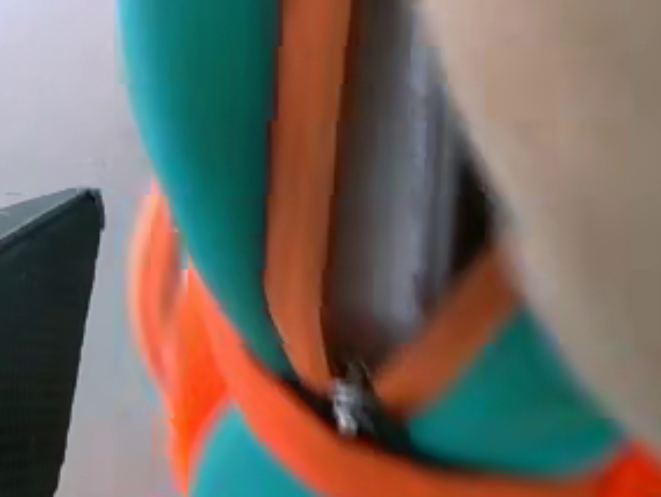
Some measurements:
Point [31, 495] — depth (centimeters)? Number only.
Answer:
7.9
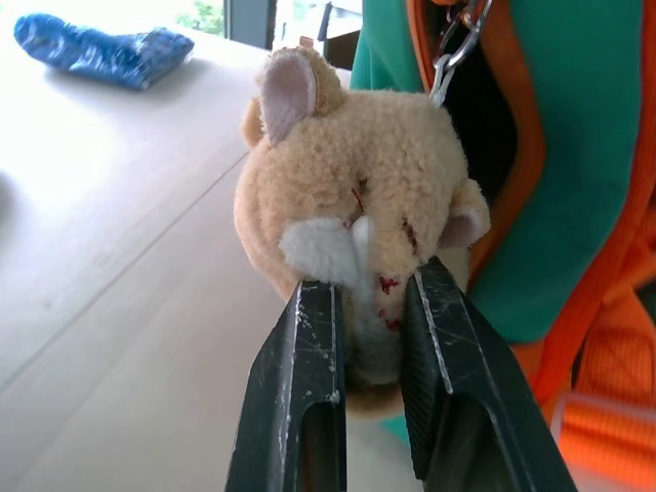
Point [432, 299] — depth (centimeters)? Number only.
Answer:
7.1
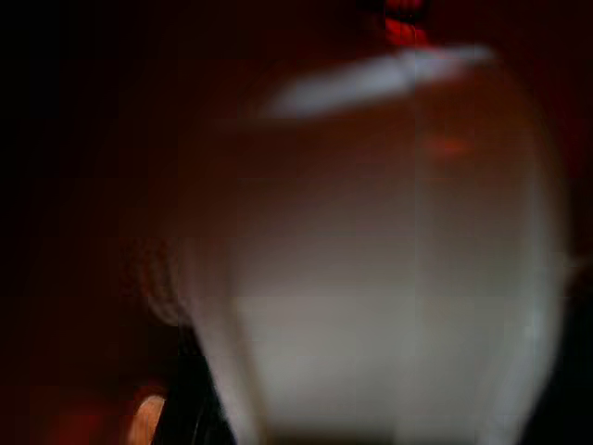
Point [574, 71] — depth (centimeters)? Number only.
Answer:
13.5
